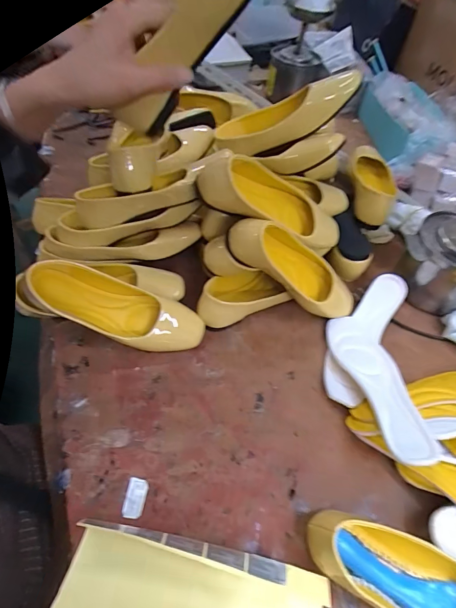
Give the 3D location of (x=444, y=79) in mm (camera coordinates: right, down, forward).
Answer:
(531, -553, 864)

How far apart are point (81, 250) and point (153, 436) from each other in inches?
11.79

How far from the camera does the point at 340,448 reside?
450 millimetres

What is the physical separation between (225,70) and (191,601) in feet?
4.03

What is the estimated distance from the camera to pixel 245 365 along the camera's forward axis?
1.697 ft

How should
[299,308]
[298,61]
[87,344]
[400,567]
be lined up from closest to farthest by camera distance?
[400,567] → [87,344] → [299,308] → [298,61]

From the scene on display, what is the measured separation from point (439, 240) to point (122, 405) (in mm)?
534

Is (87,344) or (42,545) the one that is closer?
(42,545)

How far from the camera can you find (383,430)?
0.42m

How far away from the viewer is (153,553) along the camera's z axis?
1.214 ft

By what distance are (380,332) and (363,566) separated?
298 millimetres

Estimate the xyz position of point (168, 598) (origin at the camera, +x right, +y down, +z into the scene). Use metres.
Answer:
(-0.059, 0.292, 0.348)

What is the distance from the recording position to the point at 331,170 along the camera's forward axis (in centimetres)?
58.7

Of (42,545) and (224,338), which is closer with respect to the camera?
(42,545)

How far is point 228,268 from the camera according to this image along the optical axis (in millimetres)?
517

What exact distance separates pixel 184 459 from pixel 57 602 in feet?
0.57

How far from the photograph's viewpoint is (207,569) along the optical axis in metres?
0.36

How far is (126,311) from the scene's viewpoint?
20.27 inches

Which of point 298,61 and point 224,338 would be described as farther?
point 298,61

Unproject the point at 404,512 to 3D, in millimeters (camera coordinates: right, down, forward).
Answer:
(202, 238, 401)

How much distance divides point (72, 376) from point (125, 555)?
231 millimetres

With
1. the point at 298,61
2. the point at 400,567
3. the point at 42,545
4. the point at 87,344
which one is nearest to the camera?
the point at 400,567

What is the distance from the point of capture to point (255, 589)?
0.35 meters
